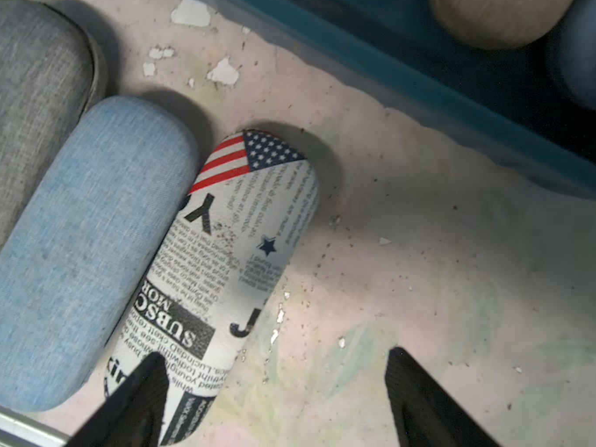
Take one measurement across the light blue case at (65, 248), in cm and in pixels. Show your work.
Actual size ≈ 6.0 cm
Opposite edges: (17, 223), (135, 286)
Apparent size = √((135 - 17)² + (286 - 223)²) = 134 px
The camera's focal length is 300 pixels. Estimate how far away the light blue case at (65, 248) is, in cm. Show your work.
Depth = focal length · actual size / apparent size = 300 · 6.0 / 134 = 13.4 cm
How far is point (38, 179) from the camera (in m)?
0.141
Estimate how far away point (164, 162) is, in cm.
14.1
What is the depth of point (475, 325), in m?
0.178
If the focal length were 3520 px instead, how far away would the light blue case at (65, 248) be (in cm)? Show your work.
Depth = focal length · actual size / apparent size = 3520 · 6.0 / 134 = 157.6 cm
